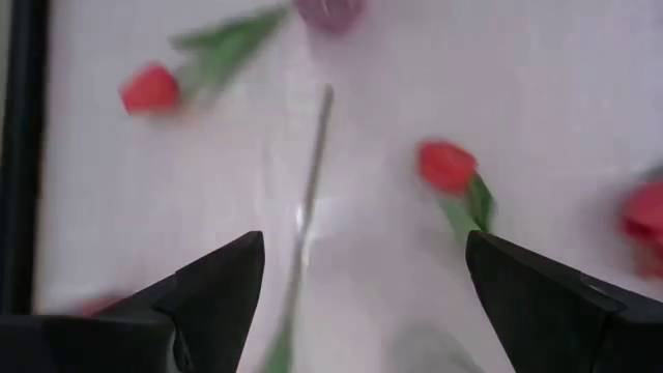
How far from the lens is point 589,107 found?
25.2 centimetres

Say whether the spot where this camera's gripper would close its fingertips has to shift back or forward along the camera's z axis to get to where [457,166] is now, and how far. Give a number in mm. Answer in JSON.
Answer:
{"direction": "forward", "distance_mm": 118}

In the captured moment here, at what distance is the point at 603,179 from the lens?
0.799ft

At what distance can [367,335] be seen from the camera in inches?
9.54

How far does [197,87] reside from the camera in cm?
28.3

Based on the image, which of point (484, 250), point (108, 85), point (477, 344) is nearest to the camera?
point (484, 250)

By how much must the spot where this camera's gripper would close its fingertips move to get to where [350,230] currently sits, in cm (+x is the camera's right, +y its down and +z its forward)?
(0.2, 1.2, 14.6)

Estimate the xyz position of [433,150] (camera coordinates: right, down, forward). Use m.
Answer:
(0.070, -0.028, 0.240)

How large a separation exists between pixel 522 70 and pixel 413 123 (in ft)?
0.311

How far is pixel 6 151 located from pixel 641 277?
19.67 inches

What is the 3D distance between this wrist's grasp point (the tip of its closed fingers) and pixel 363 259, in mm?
146

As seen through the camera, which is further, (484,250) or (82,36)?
(82,36)

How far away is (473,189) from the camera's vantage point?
242mm

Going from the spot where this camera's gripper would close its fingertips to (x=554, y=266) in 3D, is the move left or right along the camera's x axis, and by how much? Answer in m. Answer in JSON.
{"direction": "right", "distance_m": 0.041}

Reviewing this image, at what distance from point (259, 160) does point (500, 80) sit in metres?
0.201

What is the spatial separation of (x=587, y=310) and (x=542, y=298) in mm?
12

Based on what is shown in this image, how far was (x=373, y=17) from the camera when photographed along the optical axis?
279 millimetres

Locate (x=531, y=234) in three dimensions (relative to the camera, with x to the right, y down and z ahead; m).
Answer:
(0.143, 0.033, 0.243)

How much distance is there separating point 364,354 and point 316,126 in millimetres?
175

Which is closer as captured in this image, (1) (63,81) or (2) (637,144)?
(2) (637,144)

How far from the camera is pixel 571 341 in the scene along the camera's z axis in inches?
2.57

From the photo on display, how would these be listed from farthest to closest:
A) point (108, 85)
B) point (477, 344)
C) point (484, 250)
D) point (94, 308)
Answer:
point (108, 85)
point (94, 308)
point (477, 344)
point (484, 250)

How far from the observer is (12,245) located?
267 mm

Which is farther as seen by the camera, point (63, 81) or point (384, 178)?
point (63, 81)

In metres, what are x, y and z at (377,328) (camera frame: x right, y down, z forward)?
(0.031, 0.101, 0.242)

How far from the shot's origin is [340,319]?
24.6 centimetres

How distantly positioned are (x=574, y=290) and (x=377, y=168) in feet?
0.651
